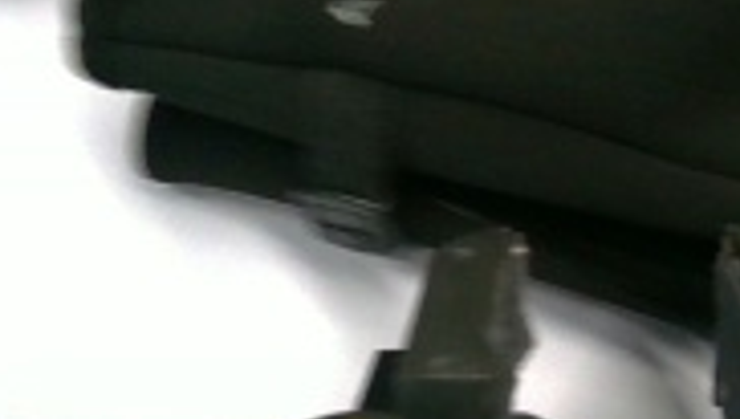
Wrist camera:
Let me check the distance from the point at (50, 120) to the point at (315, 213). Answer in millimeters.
Somewhere around 61 millimeters.
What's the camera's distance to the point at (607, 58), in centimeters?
About 12.2 centimeters from the camera.
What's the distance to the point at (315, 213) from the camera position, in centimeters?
It's 14.1 centimeters away.
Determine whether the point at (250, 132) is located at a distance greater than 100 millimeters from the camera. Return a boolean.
True
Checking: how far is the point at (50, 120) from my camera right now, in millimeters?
Approximately 175 millimeters.
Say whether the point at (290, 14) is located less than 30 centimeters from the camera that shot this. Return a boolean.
True
